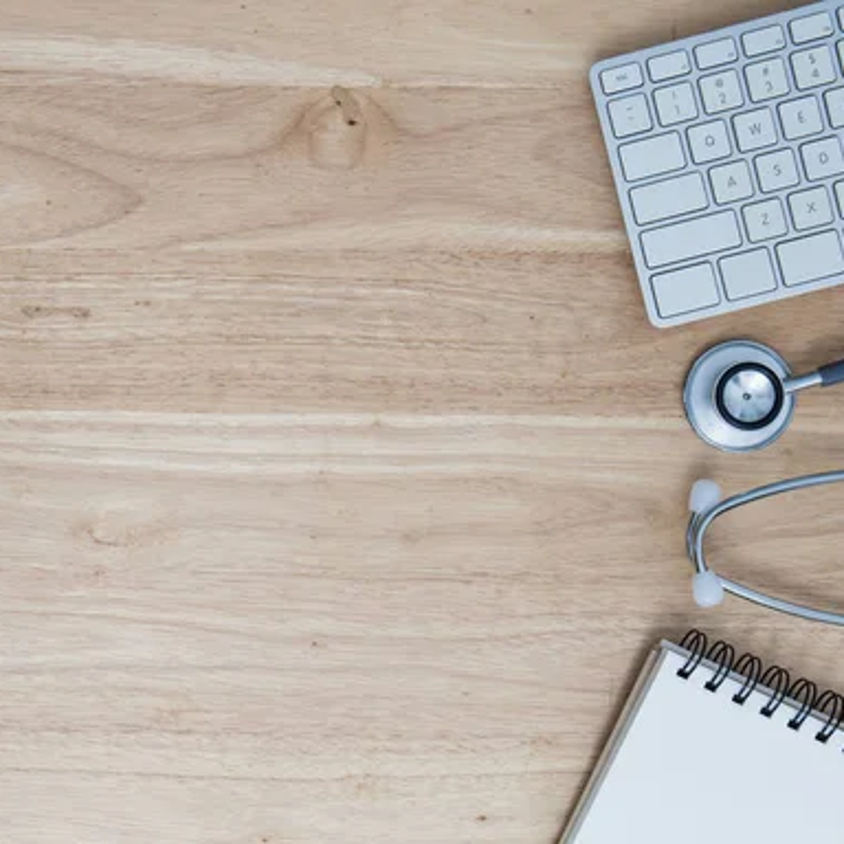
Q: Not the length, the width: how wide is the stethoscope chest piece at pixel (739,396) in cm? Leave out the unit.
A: 4.5
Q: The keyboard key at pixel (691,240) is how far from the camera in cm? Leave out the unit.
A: 73.4
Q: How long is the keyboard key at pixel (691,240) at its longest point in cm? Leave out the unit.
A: 4.0
